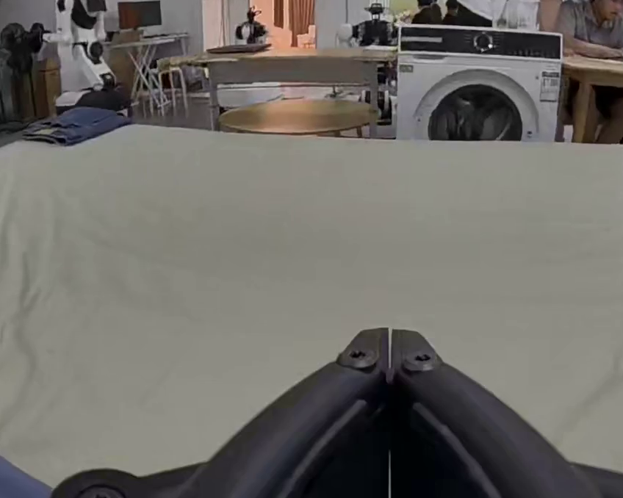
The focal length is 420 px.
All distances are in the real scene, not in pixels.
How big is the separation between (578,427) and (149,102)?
487.6 centimetres

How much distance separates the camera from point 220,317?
41.1 centimetres

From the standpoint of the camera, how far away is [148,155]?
889 millimetres

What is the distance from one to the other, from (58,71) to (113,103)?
1.504 m

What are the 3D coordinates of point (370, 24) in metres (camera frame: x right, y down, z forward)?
(0.364, -1.482, 2.475)

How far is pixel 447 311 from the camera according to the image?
15.58 inches

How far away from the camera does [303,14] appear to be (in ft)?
19.149

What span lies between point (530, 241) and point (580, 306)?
142 millimetres

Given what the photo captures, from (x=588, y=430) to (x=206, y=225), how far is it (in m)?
0.508

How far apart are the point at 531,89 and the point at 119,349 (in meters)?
1.389

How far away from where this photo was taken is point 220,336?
0.388m

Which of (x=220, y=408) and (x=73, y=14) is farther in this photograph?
(x=73, y=14)

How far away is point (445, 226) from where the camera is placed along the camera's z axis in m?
0.548

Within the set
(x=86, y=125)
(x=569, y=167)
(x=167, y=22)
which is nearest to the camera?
(x=569, y=167)

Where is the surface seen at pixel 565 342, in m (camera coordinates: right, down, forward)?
(0.223, 0.097, 0.332)

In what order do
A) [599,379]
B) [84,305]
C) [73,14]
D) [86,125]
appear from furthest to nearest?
[73,14], [86,125], [84,305], [599,379]

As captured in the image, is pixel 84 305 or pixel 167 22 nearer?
pixel 84 305

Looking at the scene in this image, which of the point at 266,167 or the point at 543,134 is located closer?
the point at 266,167

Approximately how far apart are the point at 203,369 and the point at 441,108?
4.202 ft

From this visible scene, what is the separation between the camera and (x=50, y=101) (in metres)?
4.047

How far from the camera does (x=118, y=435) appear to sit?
288 millimetres

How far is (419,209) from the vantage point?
60.2 cm

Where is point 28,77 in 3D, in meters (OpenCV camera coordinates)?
(-3.219, -1.622, 3.723)
